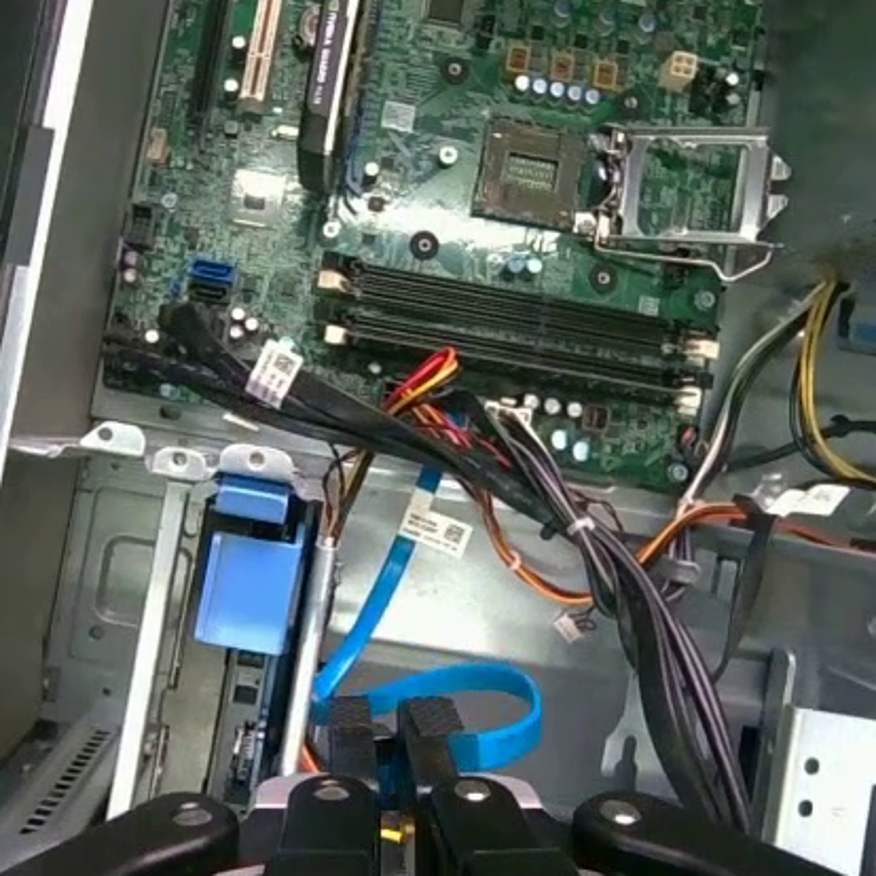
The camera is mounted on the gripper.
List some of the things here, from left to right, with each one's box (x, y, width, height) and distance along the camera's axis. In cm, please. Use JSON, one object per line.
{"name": "black cable bundle", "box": [112, 305, 438, 218], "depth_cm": 26.8}
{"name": "blue plastic drive bracket", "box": [195, 476, 114, 180], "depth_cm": 19.8}
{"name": "black cable bundle", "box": [485, 413, 266, 416], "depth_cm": 23.5}

